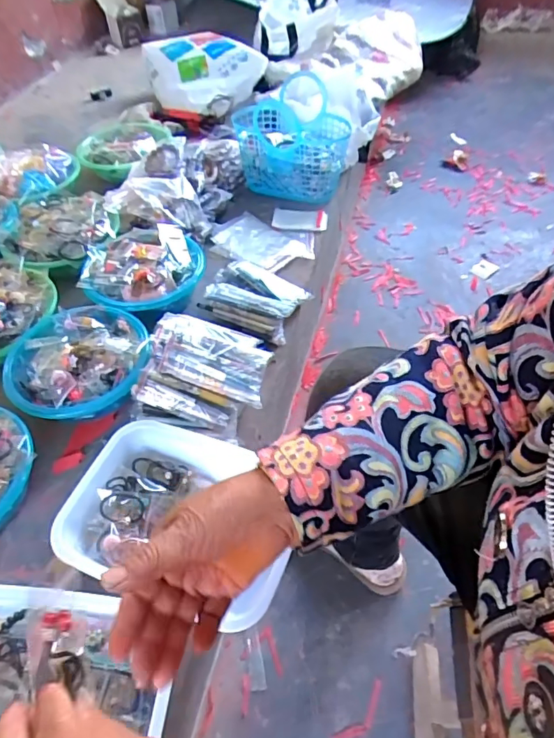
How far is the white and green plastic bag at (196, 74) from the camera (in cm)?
153.4
